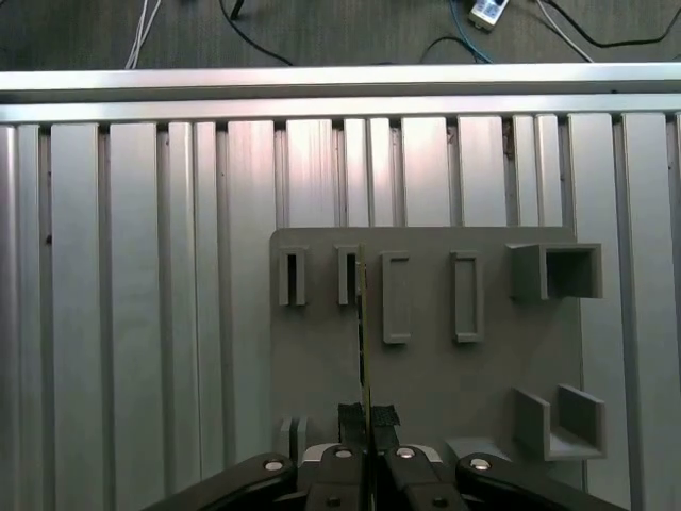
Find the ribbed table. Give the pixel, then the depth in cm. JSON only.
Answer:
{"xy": [128, 319], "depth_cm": 28.0}

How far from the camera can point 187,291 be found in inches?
11.14

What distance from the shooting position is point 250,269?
0.284 meters

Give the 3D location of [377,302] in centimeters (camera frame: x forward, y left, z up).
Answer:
(27.5, -2.5, -2.7)

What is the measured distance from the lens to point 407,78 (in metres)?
0.290

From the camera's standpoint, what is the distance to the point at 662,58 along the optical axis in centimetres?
118.0

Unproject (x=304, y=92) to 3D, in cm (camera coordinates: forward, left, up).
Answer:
(29.2, 2.3, 11.8)

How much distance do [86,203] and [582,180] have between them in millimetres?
343

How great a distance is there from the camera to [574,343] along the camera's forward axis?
0.283m

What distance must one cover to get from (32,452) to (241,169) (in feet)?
0.764

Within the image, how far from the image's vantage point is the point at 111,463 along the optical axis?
0.279m

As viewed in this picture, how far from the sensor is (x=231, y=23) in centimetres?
113.7

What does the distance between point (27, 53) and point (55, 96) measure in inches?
45.63

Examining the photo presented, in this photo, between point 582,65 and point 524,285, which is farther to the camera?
point 582,65

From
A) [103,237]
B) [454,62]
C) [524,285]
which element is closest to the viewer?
[524,285]

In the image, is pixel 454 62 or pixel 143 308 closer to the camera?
pixel 143 308

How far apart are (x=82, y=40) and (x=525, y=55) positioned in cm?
121.3

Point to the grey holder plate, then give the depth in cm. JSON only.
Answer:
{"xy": [426, 383], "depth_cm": 27.8}

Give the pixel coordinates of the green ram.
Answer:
(365, 331)

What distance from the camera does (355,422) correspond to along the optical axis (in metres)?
0.144
